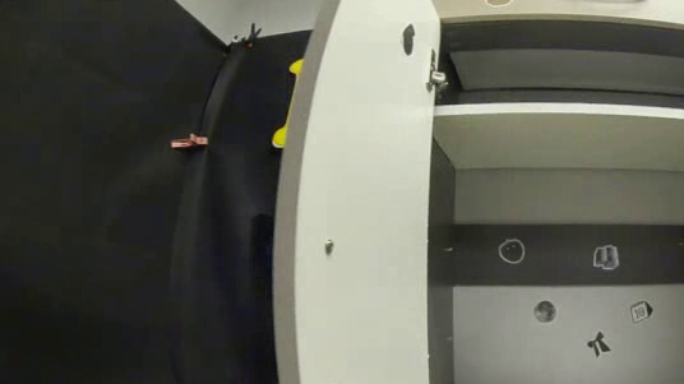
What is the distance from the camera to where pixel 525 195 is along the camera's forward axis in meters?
0.66

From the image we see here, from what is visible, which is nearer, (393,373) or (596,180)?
(393,373)

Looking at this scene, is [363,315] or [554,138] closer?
[363,315]

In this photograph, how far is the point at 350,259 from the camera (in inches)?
10.82

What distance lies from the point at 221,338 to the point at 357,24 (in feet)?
3.08

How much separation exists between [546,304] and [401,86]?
0.48m

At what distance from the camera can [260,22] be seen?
136.1 cm

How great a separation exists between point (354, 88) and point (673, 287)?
644mm

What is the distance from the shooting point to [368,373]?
275 millimetres

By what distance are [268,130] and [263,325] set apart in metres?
0.59

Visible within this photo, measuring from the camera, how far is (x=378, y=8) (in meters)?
0.32

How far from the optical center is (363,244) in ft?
0.97

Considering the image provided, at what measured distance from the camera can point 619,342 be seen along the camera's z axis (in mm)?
522

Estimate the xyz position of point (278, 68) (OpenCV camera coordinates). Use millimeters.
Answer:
(-227, -433, 1231)

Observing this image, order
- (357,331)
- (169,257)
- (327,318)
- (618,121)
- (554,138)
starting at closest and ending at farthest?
(327,318), (357,331), (618,121), (554,138), (169,257)

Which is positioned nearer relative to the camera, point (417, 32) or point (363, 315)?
point (363, 315)

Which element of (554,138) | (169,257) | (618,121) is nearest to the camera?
(618,121)

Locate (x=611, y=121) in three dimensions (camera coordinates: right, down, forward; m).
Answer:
(0.330, -0.118, 0.434)

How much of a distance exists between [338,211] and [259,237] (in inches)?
32.70

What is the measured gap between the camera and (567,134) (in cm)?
50.1

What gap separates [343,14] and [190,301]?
36.39 inches

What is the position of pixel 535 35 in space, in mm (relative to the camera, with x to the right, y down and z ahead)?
(255, -278, 521)

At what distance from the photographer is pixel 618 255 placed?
1.852ft
